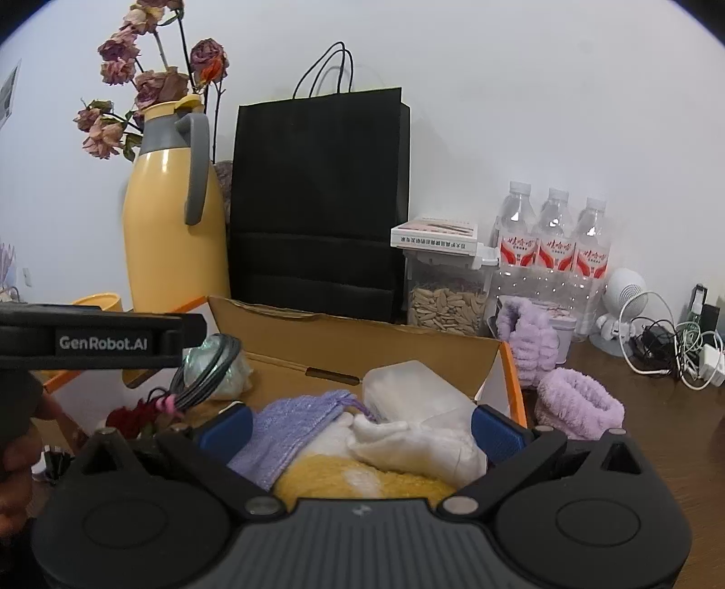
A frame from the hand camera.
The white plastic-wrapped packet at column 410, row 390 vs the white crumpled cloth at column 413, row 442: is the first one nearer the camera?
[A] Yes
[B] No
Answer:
B
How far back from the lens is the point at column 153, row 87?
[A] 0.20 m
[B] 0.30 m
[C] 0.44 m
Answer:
B
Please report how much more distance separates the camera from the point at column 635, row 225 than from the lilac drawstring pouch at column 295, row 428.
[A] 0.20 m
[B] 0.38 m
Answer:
A
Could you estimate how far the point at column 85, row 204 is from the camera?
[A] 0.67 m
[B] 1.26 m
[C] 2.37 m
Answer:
A
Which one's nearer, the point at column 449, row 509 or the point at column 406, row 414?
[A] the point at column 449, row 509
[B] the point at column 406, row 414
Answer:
A
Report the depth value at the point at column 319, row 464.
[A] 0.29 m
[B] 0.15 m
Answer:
B
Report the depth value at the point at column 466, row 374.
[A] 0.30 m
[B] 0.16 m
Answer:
A
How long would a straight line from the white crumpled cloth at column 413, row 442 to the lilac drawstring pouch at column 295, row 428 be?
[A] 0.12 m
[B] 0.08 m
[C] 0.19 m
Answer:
B
